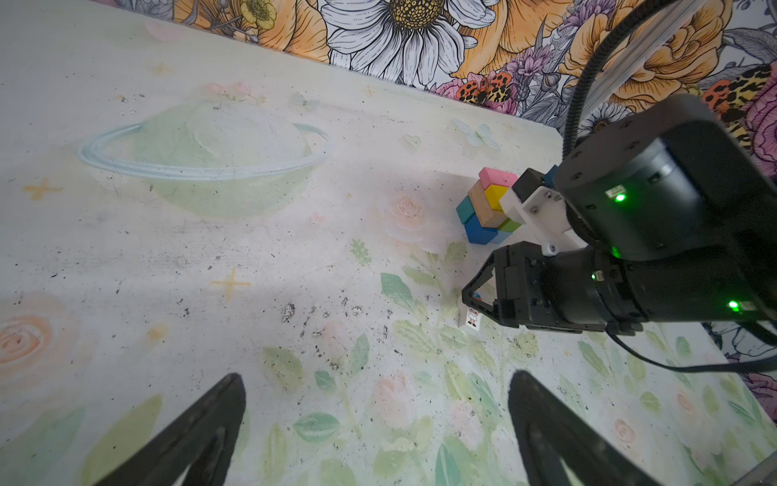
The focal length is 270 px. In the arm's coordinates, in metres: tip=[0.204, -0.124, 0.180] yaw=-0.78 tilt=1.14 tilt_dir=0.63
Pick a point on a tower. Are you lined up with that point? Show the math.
Tower: at (488, 205)
Spot straight below the gripper: (305, 428)
Gap right in the picture ≈ 0.203 m
Gap up in the picture ≈ 0.239 m
Picture right, in the arm's axes = (cos(yaw), sin(yaw)) = (cos(-0.78), sin(-0.78)) = (0.711, -0.703)
Picture up, in the arm's axes = (-sin(yaw), cos(yaw)) = (0.703, 0.711)
Move = gap right * picture right + gap up * picture up = 0.203 * (0.711, -0.703) + 0.239 * (0.703, 0.711) = (0.312, 0.027) m
New position = tip + move = (0.204, -0.124) + (0.312, 0.027) = (0.516, -0.097) m
Distance to move = sqrt(0.312^2 + 0.027^2) = 0.313 m
Lined up (within 0.02 m)? 0.313 >= 0.02, so no
